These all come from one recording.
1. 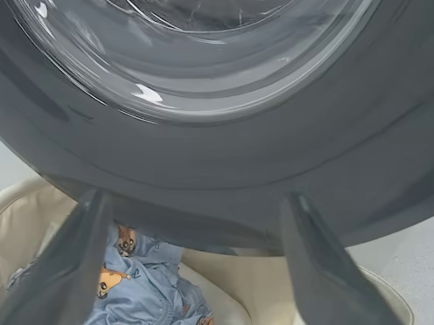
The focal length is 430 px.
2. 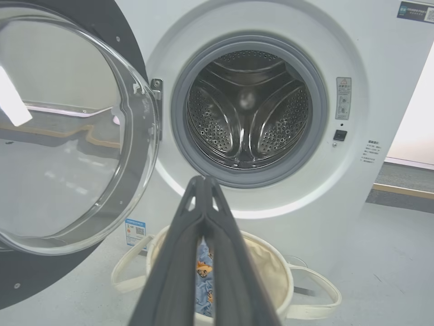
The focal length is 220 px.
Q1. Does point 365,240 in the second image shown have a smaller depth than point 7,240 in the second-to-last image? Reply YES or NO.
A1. NO

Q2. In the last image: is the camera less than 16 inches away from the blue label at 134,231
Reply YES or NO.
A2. NO

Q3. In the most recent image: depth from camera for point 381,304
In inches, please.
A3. 27.0

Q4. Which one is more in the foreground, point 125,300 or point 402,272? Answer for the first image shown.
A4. point 125,300

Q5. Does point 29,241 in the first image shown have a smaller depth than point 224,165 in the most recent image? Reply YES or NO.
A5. YES

